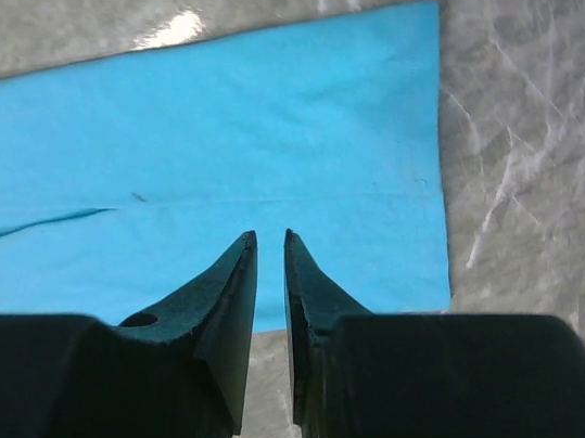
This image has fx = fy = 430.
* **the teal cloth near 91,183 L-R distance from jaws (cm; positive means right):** -12.1
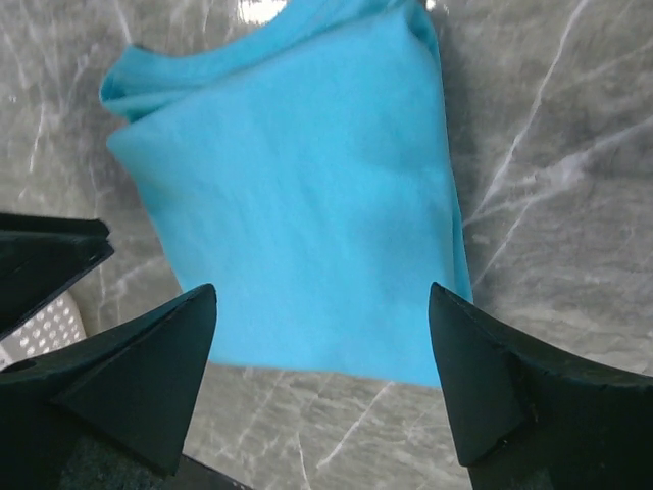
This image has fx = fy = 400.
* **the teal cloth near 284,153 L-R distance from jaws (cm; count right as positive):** -2.2
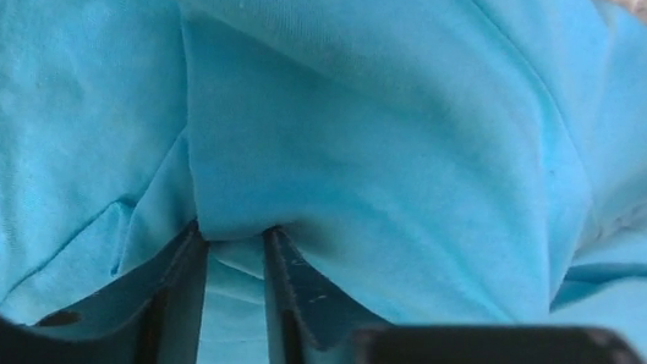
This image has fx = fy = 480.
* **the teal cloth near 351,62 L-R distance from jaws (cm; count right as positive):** 3.1
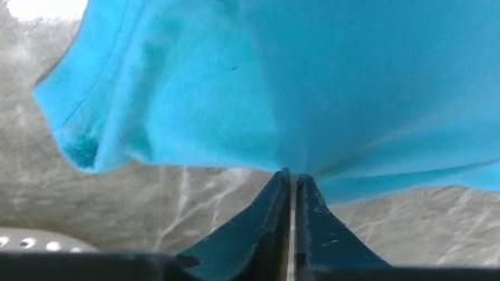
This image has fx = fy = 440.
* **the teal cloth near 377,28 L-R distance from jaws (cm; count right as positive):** 3.2
